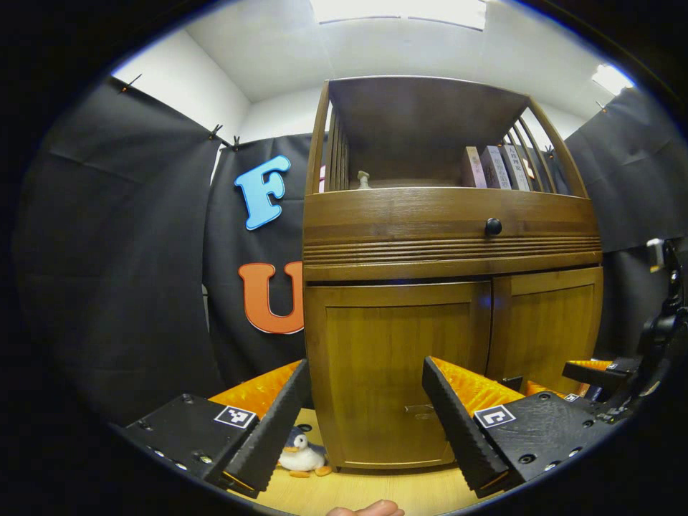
(1) What is the direct line distance between the point at <516, 340> and the round dark knob at <493, 226>? (in centimetres) Tell me briefly.
Solution: About 19.9 cm, straight-line.
(2) Which is the more faraway one, the point at <203, 393> or the round dark knob at <493, 226>? Tell me briefly.
Solution: Farther: the point at <203, 393>
(3) What distance separates the point at <344, 180> from the camera? (in centimetres) Tell me briefly.
Solution: Depth: 63.4 cm.
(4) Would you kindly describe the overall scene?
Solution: A wide-angle view shows a wooden cabinet with a drawer, doors and an open shelf holding a few items, with dark gripper jaws in the foreground. Dark fabric hangs behind it, with large decorative letters on the left, and a plush toy sits on the floor beside the cabinet.
(5) Is the point at <556, 352> at a shallower depth than the point at <449, 391>? Yes or no?
Solution: No.
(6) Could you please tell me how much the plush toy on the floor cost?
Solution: I'm sorry, but the photo can't show how much the plush toy cost.
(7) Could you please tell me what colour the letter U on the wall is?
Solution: The letter U is orange-red.
